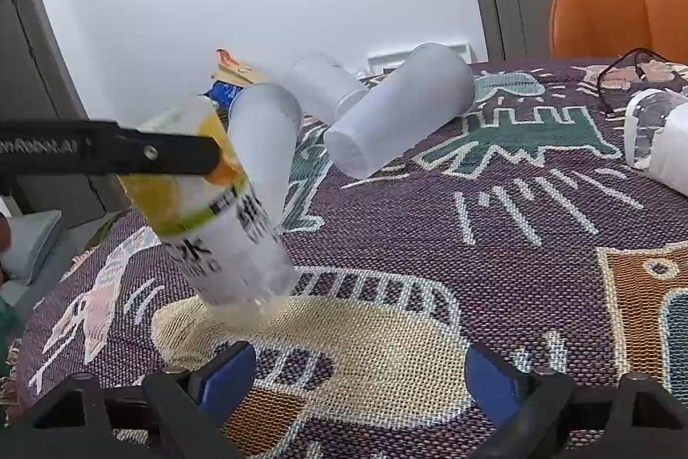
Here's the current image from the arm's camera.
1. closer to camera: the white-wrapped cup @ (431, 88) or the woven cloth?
Should be the woven cloth.
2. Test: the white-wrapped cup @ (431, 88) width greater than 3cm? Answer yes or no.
yes
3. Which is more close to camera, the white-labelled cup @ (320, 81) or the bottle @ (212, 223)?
The bottle is in front.
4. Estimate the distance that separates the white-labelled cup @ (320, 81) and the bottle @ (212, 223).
Close to 31.4cm.
